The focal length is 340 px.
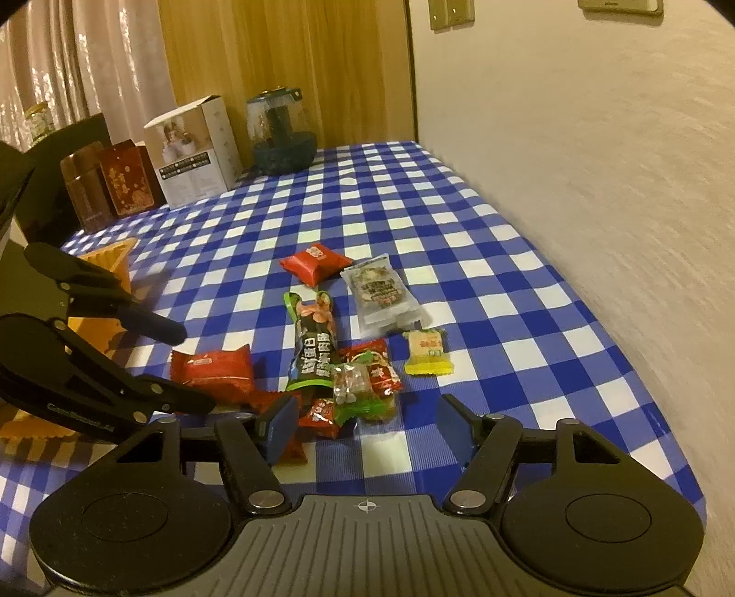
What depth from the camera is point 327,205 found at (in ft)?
1.515

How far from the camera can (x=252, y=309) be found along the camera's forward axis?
305 millimetres

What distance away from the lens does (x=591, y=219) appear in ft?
0.764

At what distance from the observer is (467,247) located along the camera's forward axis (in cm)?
34.2

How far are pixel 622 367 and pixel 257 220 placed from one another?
1.526 ft

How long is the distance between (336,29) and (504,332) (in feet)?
2.162

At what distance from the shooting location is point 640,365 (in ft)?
0.646

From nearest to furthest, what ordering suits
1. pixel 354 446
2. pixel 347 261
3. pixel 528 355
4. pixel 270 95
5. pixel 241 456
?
pixel 241 456, pixel 354 446, pixel 528 355, pixel 347 261, pixel 270 95

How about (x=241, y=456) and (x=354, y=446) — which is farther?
(x=354, y=446)

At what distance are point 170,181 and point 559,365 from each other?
2.194ft

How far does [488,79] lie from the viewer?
32.7 centimetres

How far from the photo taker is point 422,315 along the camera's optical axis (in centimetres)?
26.7

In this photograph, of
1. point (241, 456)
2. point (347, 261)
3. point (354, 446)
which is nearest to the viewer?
point (241, 456)

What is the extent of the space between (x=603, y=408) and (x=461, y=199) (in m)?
0.328

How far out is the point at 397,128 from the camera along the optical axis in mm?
669

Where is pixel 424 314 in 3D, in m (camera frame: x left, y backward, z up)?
(-0.046, -0.269, 0.003)

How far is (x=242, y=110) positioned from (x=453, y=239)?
1.795 ft

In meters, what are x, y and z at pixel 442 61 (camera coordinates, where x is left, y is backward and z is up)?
(-0.125, -0.440, 0.421)

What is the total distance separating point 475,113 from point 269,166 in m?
0.380

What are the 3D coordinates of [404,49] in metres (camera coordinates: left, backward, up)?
(-0.078, -0.547, 0.554)

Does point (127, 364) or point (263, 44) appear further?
point (263, 44)

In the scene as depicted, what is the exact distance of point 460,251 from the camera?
33.8 cm
